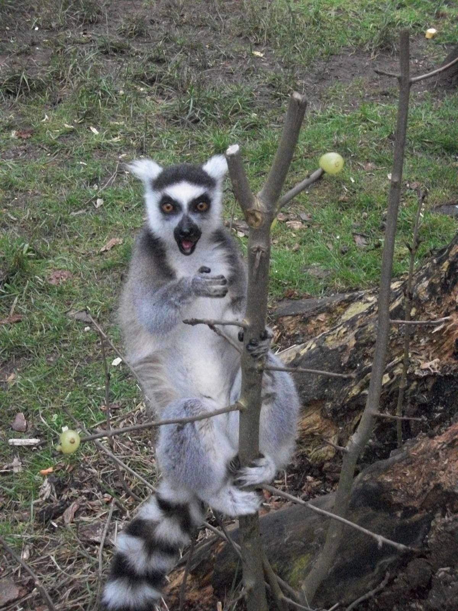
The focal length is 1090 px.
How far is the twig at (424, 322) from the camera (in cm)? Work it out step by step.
Edges: (389, 323), (450, 319)
Real size: about 7.4 cm
Size in the image = sqrt((450 - 389)^2 + (323 - 319)^2) = 61 px
Depth = focal length * real size / size in the image = 1090 * 7.4 / 61 = 132.2 cm
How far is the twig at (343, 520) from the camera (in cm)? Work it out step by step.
Edges: (263, 487), (408, 551)
Real size: about 17.3 cm
Size in the image = sqrt((408 - 263)^2 + (551 - 487)^2) = 158 px
Depth = focal length * real size / size in the image = 1090 * 17.3 / 158 = 119.3 cm
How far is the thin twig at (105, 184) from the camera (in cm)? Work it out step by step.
Edges: (119, 162), (86, 205)
Real size: about 13.6 cm
Size in the image = sqrt((119 - 86)^2 + (205 - 162)^2) = 54 px
Depth = focal length * real size / size in the image = 1090 * 13.6 / 54 = 274.5 cm
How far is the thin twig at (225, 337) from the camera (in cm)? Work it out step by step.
Edges: (208, 323), (241, 352)
Real size: about 4.6 cm
Size in the image = sqrt((241 - 208)^2 + (352 - 323)^2) = 44 px
Depth = focal length * real size / size in the image = 1090 * 4.6 / 44 = 114.0 cm
